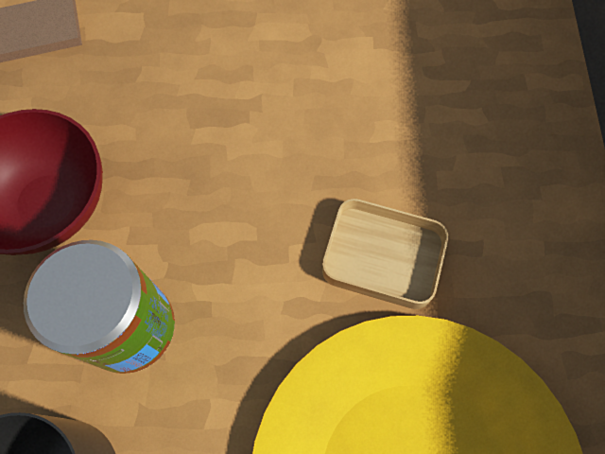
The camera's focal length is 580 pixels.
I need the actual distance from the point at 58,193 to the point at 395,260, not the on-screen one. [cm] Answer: 29.7 cm
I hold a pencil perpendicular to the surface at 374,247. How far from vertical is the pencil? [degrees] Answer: 0°
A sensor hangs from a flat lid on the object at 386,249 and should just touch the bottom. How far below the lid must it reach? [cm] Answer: 1.8 cm
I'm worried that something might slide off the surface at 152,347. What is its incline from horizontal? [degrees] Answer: 90°
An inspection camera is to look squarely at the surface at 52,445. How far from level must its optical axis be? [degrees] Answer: 90°
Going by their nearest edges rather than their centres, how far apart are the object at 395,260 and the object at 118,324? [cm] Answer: 12.5 cm
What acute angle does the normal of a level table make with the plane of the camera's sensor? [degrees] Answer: 69°
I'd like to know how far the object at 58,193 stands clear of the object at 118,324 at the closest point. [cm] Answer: 3.7 cm
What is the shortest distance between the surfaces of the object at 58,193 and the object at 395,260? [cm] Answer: 18.6 cm
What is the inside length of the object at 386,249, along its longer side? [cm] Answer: 8.9 cm
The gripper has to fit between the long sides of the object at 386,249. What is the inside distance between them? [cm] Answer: 6.9 cm
